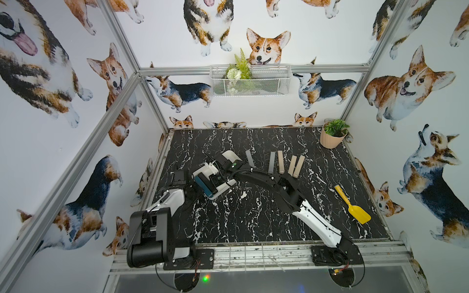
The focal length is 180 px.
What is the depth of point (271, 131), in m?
1.236
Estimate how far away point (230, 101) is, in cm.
113.0
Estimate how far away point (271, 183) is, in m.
0.651
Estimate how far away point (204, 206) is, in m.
0.901
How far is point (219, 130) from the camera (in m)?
1.240
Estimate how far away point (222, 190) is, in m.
0.909
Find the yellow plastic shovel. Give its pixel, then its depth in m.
(355, 210), 0.881 m
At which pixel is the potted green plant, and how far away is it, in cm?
(333, 132), 103.2 cm
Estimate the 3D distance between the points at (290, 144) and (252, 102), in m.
0.356
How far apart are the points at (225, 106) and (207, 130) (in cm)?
21.2
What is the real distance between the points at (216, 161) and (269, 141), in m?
0.484
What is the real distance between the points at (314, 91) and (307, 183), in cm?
53.6
